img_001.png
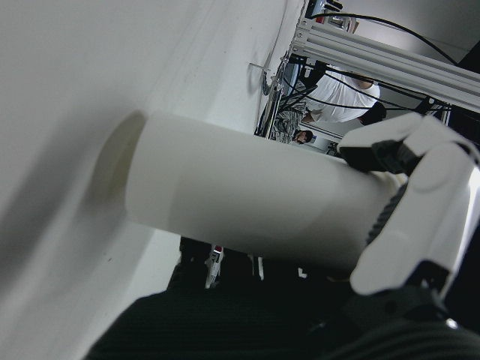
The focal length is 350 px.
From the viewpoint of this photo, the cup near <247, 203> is 13 centimeters away.
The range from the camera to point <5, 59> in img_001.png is 9 centimeters.
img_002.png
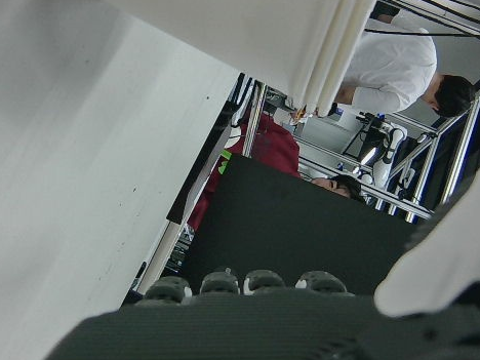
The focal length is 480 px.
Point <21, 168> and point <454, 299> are 19 centimeters apart.
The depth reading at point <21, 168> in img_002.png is 22 centimeters.
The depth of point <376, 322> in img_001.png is 8 centimeters.
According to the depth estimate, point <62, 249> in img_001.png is 14 centimeters from the camera.
